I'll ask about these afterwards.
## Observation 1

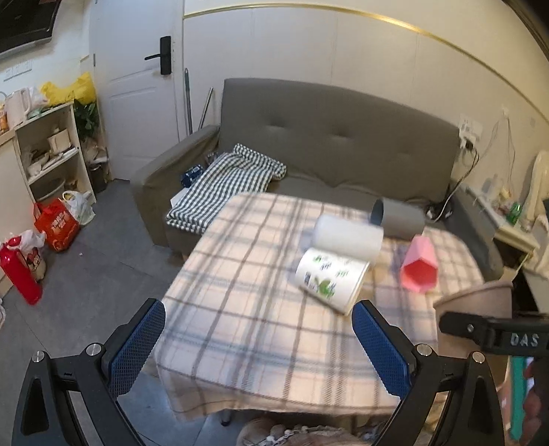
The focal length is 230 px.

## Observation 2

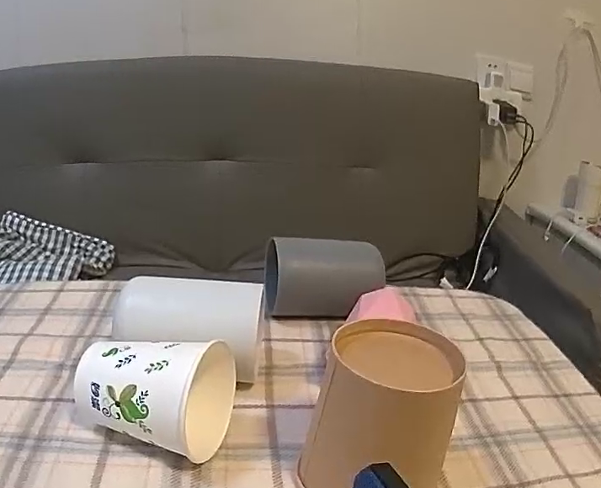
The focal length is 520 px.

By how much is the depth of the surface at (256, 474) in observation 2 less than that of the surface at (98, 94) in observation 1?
88.6 centimeters
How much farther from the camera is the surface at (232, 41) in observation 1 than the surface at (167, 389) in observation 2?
61.3 centimeters
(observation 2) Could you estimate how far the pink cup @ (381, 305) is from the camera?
37.9 centimeters
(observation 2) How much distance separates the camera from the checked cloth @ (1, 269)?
83.2 centimeters
